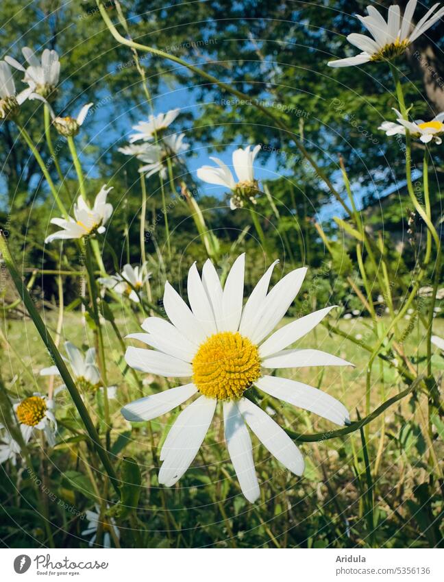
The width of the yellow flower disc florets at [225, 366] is 1.6 centimeters.
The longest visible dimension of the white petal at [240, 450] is 2.2 centimeters.
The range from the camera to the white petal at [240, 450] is 12.7 centimeters.
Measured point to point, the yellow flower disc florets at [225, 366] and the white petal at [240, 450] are 1.8 centimeters apart.
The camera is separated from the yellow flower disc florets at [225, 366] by 13.4 centimeters.
